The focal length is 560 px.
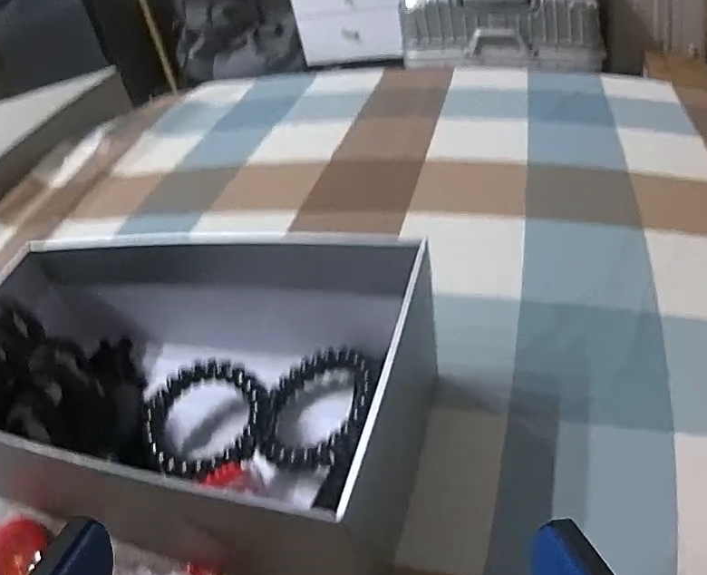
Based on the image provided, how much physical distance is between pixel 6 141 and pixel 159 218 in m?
0.253

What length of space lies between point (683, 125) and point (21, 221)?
1.714 feet

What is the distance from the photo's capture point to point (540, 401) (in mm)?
197

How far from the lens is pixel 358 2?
1457 mm

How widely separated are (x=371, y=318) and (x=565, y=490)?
0.091 metres

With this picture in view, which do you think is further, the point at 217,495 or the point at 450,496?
the point at 450,496

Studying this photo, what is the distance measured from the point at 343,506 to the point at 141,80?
6.808ft

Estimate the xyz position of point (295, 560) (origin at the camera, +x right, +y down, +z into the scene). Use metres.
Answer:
(-0.015, 0.070, 0.131)

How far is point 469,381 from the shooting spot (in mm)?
210

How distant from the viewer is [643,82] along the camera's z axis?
41.3cm

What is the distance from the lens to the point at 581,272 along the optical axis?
246 mm

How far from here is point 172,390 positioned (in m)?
0.204

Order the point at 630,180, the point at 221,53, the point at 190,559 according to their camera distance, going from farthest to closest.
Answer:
the point at 221,53 → the point at 630,180 → the point at 190,559

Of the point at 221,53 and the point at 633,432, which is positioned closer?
the point at 633,432

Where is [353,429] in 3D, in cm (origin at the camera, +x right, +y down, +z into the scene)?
(0.0, 4.5, 17.5)

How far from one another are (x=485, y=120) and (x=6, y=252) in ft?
1.207

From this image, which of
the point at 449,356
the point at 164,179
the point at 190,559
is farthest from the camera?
the point at 164,179

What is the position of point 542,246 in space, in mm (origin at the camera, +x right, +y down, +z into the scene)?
(93, -22, 265)

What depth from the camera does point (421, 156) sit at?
0.351 metres

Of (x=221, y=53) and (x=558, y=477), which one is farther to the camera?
(x=221, y=53)

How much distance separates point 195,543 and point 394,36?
159.0 cm

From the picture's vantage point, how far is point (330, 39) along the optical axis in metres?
1.561

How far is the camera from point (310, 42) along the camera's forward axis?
62.43 inches
